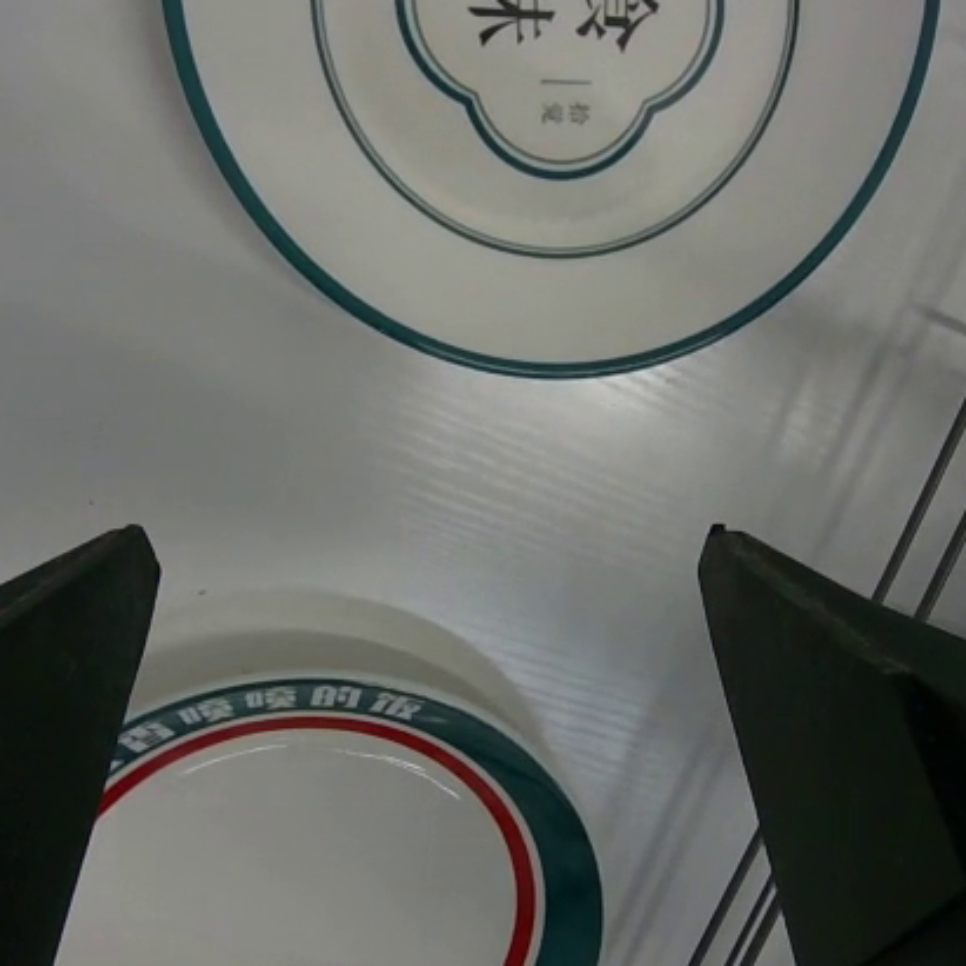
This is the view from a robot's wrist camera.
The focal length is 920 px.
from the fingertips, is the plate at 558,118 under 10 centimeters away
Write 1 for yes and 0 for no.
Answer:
0
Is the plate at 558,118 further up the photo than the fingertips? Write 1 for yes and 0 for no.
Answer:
1
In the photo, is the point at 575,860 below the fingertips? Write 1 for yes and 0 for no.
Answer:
1
